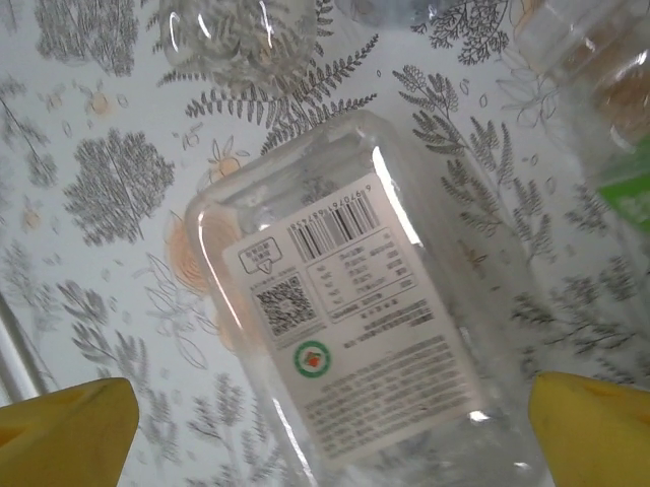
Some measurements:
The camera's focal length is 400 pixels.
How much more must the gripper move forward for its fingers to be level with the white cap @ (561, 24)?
83 mm along the approach axis.
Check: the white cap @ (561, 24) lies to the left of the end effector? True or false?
False.
